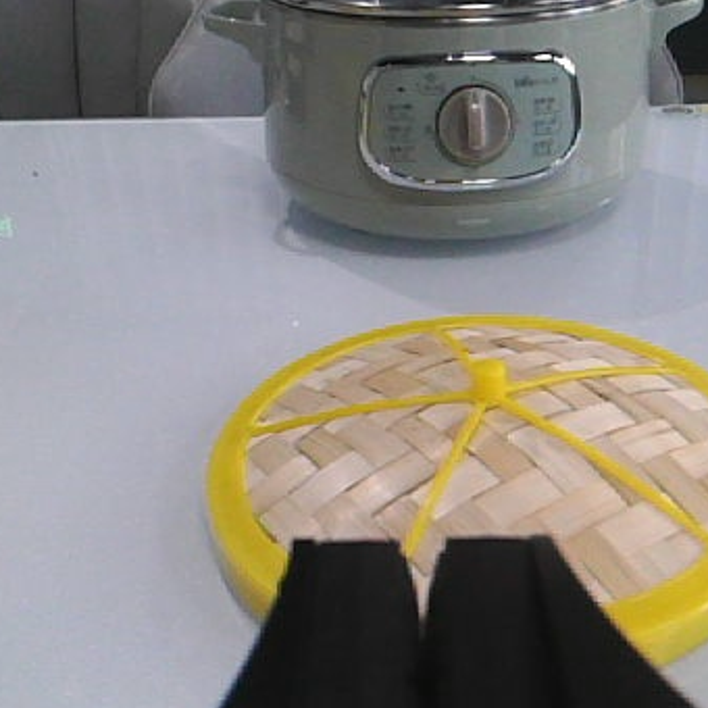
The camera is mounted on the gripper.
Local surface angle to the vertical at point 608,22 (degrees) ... 7 degrees
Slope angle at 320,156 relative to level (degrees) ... 89 degrees
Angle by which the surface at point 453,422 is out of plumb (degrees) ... 79 degrees
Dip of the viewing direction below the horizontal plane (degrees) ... 30 degrees
